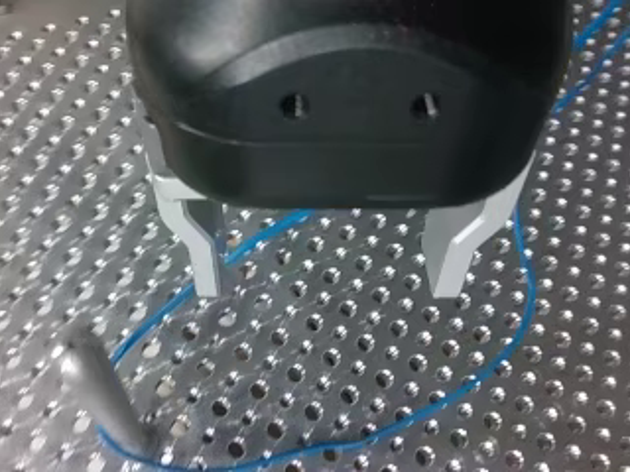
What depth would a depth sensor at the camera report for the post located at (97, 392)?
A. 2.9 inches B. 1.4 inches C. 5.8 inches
C
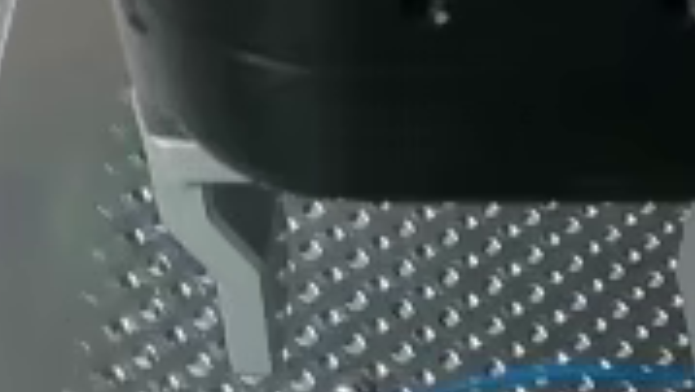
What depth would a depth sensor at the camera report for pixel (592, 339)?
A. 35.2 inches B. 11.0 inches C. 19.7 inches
C
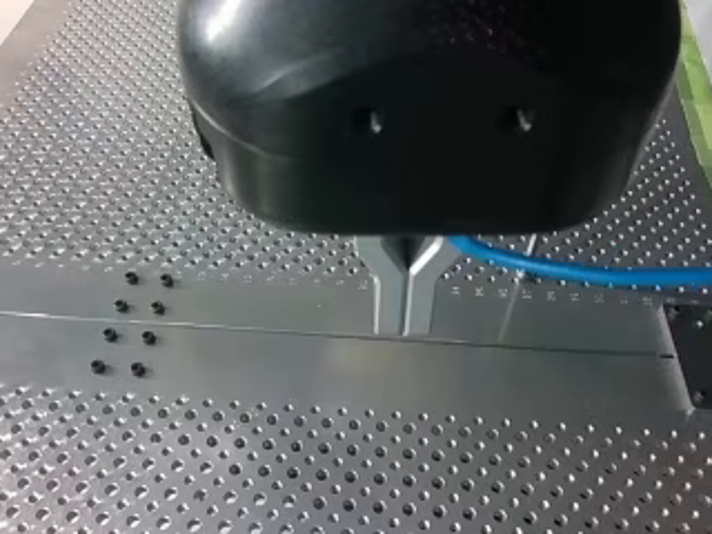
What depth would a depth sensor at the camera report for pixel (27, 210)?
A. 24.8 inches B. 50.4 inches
A
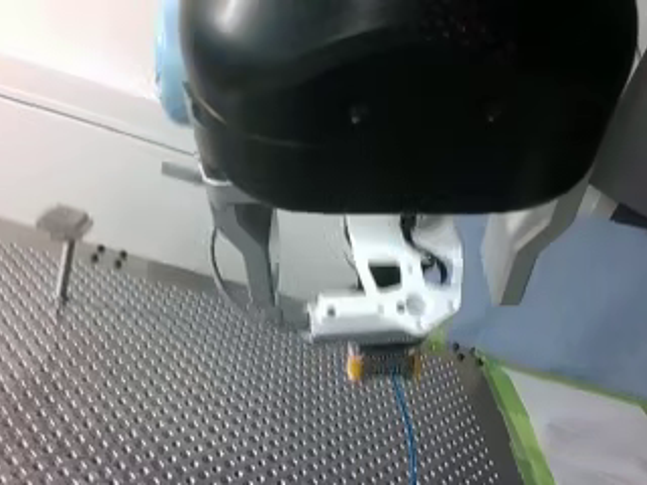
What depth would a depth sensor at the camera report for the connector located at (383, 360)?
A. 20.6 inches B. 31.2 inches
A
